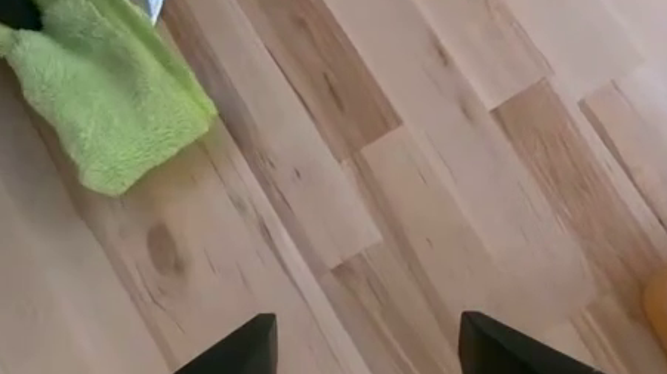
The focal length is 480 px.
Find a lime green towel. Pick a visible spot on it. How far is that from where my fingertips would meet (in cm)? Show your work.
Where the fingertips would meet: pixel (374, 333), depth ≈ 10.9 cm
Lime green towel: pixel (110, 86), depth ≈ 25.6 cm
Forward = object depth − fingertip depth = 25.6 − 10.9 = 14.7 cm
Right of the fingertips ≈ -12.7 cm
Down from the fingertips ≈ -10.7 cm
Distance = √(forward² + right² + down²) = √(14.7² + (-12.7)² + (-10.7)²) = 22.2 cm
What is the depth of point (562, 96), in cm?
26.8
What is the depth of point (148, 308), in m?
0.266
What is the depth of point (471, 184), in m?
0.265
